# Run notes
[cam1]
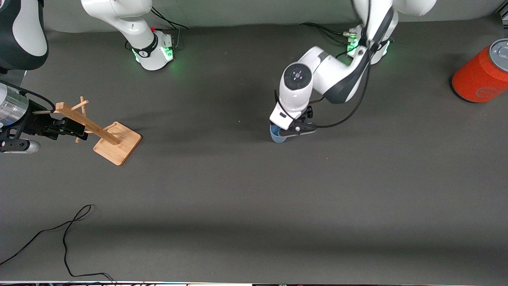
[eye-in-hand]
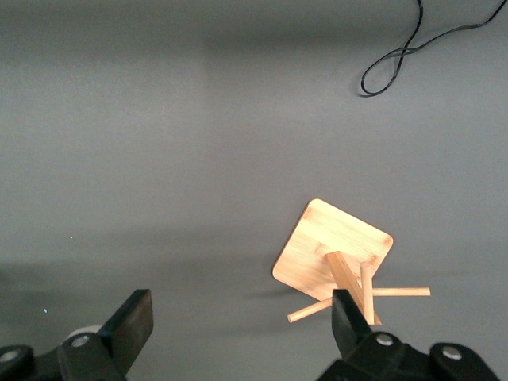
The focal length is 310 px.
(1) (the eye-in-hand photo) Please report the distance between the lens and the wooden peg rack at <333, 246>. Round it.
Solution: 54 cm
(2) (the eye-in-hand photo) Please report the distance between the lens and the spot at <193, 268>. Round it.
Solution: 56 cm
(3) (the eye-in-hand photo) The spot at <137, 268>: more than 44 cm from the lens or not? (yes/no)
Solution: yes
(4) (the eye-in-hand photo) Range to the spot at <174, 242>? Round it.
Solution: 56 cm
